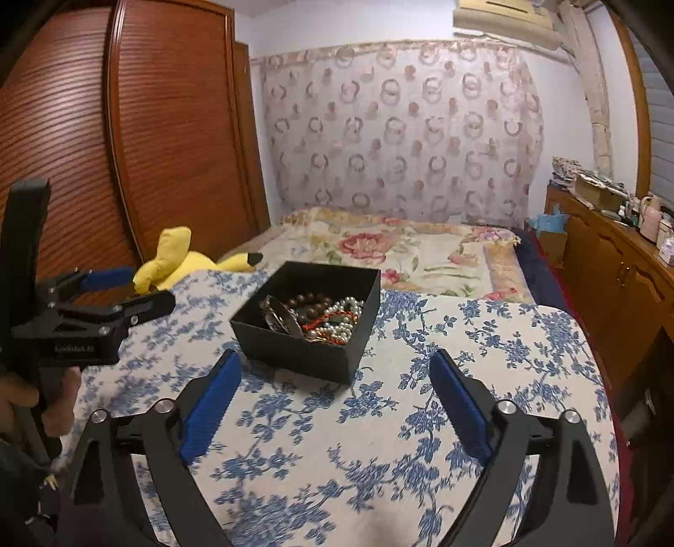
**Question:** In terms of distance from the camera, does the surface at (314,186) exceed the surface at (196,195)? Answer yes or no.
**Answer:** yes

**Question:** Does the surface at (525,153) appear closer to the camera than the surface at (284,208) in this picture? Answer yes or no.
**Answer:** yes

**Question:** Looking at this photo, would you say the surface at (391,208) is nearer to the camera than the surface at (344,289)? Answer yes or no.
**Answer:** no

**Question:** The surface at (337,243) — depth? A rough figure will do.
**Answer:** approx. 1.2 m

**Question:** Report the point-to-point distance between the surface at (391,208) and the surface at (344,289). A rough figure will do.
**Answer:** approx. 1.9 m

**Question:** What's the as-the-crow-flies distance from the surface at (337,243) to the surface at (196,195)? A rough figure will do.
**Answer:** approx. 0.7 m

